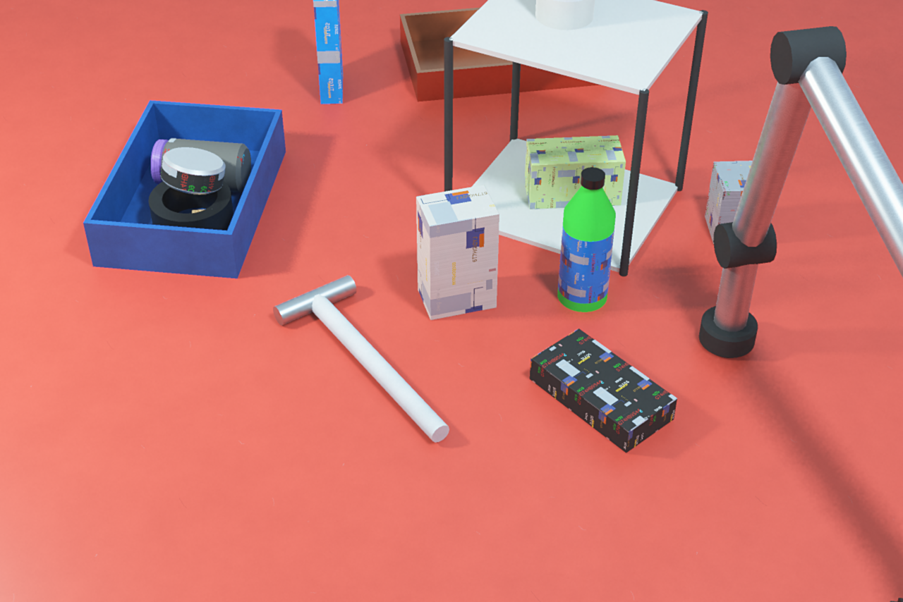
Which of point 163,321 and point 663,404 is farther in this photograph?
point 163,321

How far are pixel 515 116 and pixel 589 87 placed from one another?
21.1 cm

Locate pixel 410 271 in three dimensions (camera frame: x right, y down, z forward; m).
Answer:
(-0.055, -0.039, 1.793)

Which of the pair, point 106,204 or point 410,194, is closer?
point 106,204

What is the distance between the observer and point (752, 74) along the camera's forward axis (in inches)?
85.69

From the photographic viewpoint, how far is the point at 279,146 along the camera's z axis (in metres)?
1.957

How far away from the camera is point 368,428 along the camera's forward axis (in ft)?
5.164

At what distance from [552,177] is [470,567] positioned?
0.639m

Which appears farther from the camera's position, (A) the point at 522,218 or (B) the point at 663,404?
(A) the point at 522,218

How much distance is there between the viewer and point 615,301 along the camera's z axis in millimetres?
1749

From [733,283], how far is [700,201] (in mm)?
334

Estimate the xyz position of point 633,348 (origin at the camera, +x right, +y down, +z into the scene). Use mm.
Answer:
(230, 60, 1680)

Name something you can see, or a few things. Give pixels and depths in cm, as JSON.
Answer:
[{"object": "can", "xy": [192, 170], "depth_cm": 179.0}]

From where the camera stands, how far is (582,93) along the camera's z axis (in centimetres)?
213.1

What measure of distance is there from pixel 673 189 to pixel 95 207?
810 mm

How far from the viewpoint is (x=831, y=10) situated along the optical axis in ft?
7.666

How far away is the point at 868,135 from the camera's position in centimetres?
129.1

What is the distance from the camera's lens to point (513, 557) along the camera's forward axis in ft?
4.697
